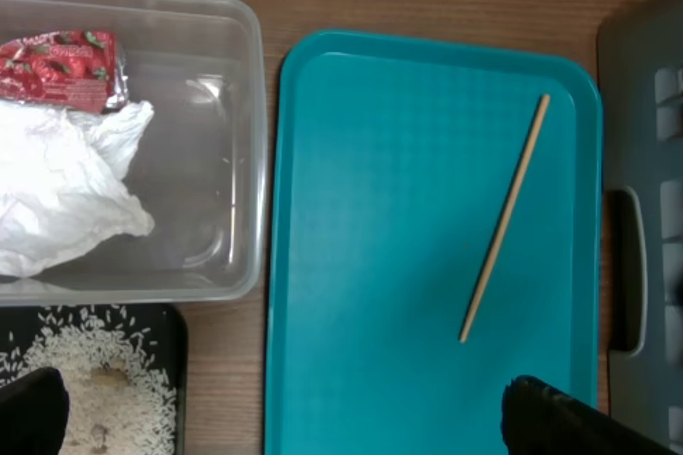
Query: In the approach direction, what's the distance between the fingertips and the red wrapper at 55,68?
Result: 10.5 in.
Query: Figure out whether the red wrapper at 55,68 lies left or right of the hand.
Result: Left.
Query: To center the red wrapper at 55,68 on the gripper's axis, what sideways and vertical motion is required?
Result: Left 6.4 in; up 1.4 in.
